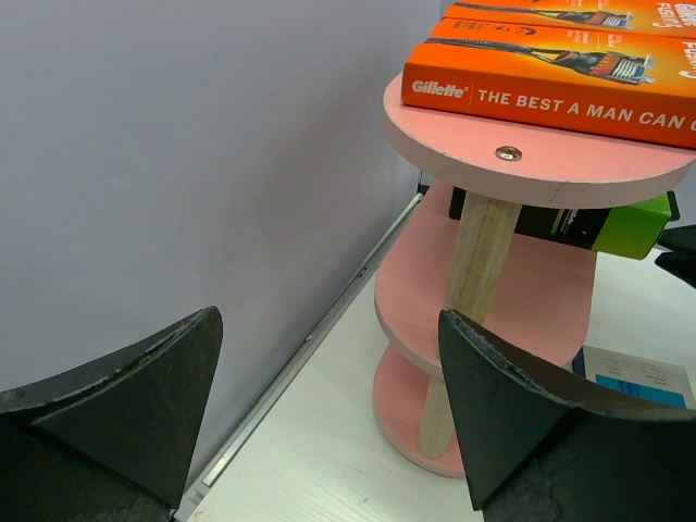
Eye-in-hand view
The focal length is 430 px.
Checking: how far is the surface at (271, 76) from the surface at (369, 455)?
I'd say 38.7 cm.
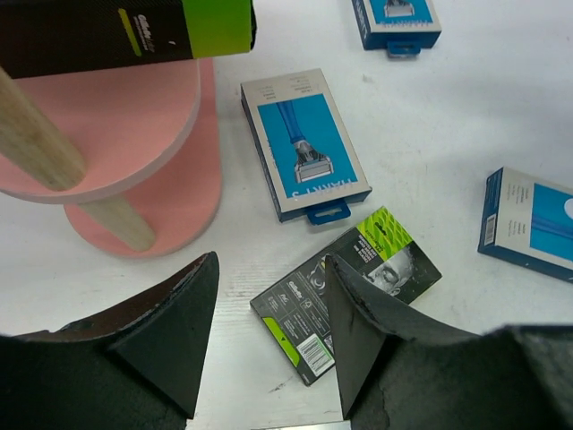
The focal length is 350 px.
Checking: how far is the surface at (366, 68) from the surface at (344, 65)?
I'd say 3.4 cm.
